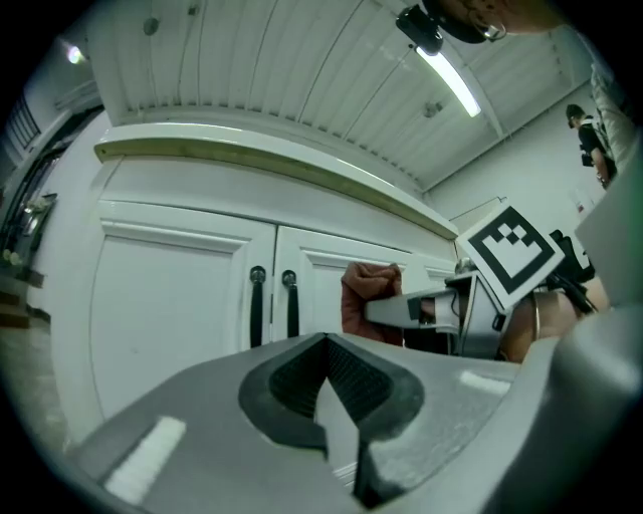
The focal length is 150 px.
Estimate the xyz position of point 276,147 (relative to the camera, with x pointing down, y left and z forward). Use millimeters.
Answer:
(-174, 71, 200)

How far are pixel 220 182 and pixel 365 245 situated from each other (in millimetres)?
249

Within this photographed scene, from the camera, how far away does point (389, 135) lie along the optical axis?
1776 mm

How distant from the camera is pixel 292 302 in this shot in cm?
15.6

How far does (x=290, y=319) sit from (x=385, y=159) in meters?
2.909

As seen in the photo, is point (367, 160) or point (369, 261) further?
point (367, 160)

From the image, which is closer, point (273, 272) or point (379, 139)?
point (273, 272)

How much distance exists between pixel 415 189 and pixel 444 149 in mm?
897

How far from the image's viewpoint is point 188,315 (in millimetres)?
127

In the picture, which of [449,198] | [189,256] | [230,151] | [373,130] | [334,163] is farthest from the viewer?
[449,198]

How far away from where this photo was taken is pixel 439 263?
0.366 m

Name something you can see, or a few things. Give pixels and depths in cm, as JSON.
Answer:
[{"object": "doors", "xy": [182, 291], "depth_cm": 13.1}, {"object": "rust-red cloth", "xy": [367, 297], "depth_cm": 16.6}]

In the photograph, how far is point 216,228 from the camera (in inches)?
6.42

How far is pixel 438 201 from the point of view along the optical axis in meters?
2.310

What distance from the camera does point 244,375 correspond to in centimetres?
5.1

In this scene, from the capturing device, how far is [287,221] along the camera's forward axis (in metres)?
0.209

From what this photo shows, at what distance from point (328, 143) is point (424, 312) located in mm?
2377

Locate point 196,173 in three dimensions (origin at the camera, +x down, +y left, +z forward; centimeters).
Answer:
(-12.3, 18.2, 16.5)
